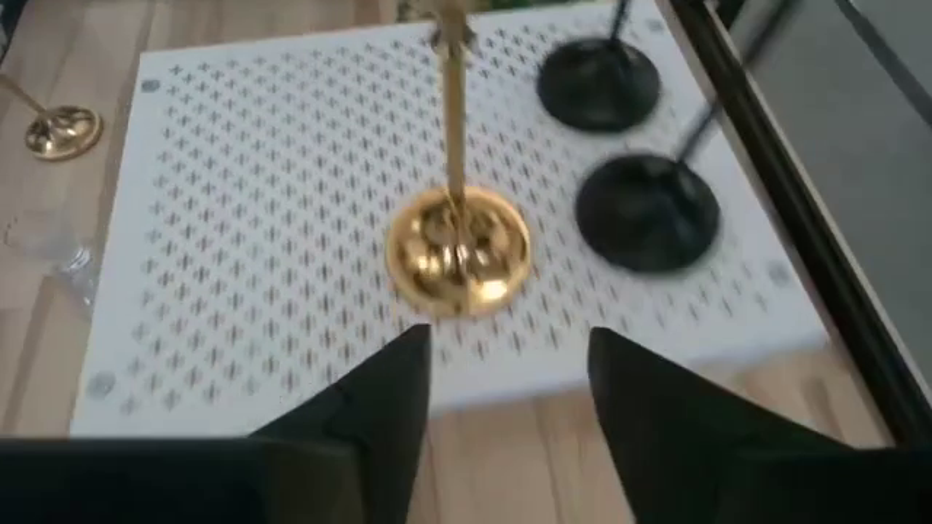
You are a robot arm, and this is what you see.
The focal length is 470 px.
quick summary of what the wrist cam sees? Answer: A gripper is over a white panel with a pattern of small dark marks, with a gold stand and two black stands on it, and another gold base and a clear cup-like item off to the left.
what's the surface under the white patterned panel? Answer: a light wood-look surface
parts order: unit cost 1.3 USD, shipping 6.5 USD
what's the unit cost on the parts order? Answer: The unit cost is 1.3 USD.
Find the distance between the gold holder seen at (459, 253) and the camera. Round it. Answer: 20 cm
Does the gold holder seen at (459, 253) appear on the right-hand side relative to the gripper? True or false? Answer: false
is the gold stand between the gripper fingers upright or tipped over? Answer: It's upright, standing on its round base.
